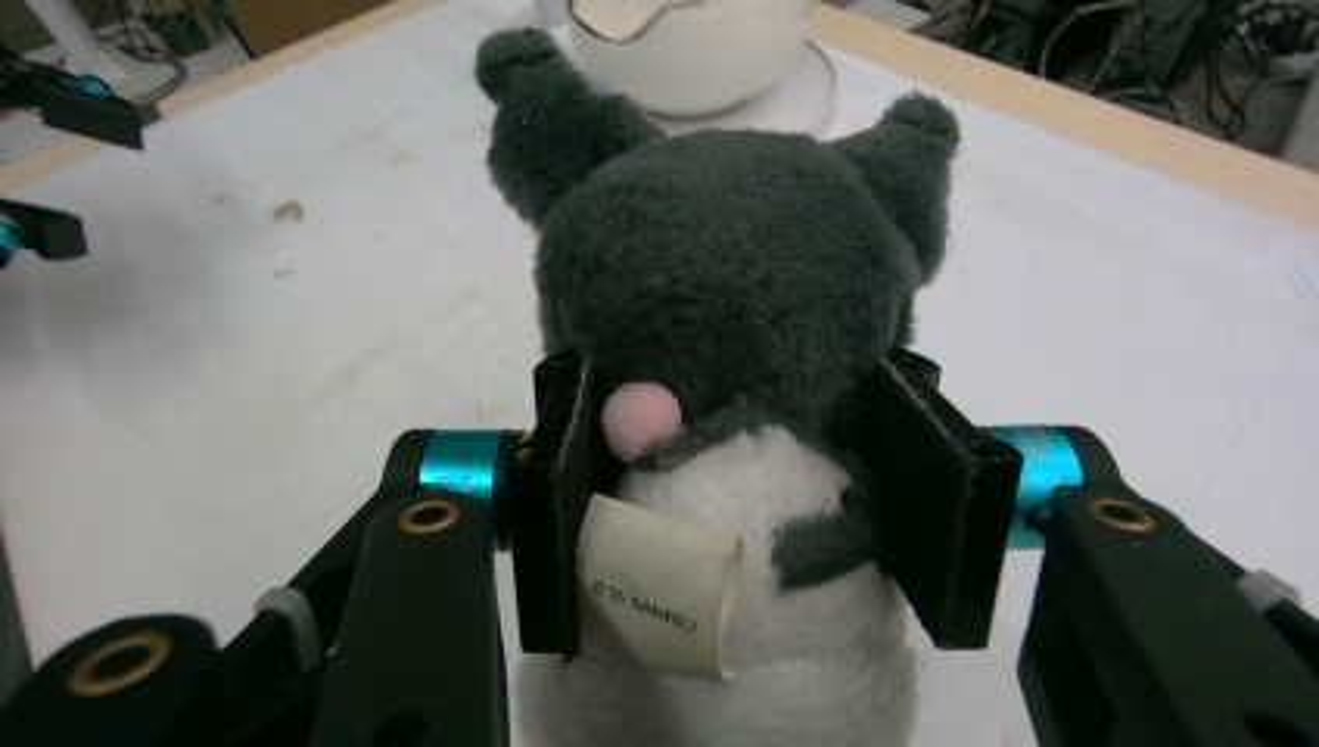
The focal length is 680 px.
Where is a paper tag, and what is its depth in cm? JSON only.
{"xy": [657, 564], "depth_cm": 7.2}
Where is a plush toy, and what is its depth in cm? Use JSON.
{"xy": [738, 256], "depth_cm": 7.9}
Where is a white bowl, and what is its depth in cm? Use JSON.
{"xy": [717, 51], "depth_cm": 32.9}
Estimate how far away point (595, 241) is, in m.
0.083
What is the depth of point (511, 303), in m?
0.325
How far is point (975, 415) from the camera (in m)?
0.263
